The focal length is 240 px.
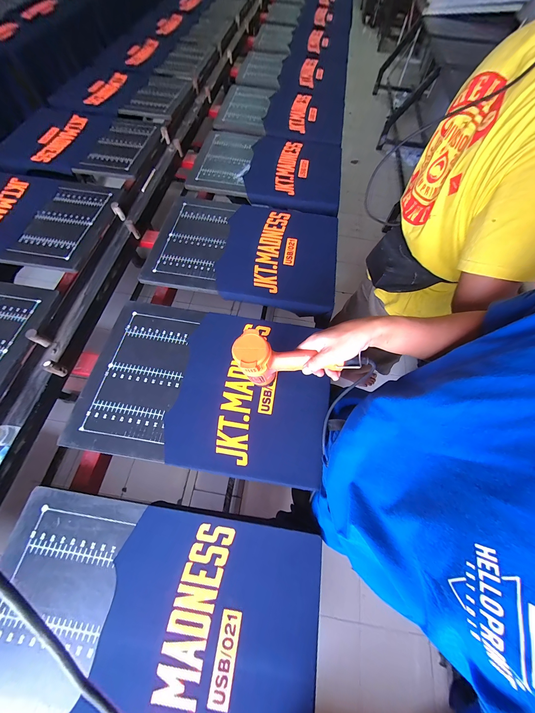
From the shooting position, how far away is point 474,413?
0.224 m

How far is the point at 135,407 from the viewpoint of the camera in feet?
1.871

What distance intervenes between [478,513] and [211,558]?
1.535ft

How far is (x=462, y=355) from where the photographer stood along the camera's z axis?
0.283 meters

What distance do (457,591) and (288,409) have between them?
0.404 metres

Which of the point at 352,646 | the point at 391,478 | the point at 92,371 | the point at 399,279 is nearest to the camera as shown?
the point at 391,478

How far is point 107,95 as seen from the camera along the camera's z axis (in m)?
1.286

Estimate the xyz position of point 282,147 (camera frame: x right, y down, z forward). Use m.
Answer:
(0.070, -0.976, 1.110)

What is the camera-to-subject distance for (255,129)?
1177mm

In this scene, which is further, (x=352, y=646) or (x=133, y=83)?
(x=133, y=83)

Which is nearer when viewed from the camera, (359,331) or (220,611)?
(359,331)

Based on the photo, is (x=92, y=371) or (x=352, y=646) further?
(x=352, y=646)

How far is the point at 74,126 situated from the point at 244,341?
1.551 m

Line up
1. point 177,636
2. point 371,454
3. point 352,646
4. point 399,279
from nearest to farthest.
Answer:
point 371,454
point 177,636
point 399,279
point 352,646

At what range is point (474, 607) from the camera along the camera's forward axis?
17.3 centimetres

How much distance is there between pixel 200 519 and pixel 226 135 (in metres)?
1.543

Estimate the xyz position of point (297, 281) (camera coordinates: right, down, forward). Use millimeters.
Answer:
(95, -240, 762)

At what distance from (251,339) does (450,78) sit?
2.683 meters

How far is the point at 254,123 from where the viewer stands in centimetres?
120.1

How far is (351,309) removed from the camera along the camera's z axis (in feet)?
3.761

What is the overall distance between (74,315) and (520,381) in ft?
2.996

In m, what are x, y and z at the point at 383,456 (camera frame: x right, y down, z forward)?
(0.160, 0.137, 0.326)

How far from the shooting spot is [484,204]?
429 millimetres
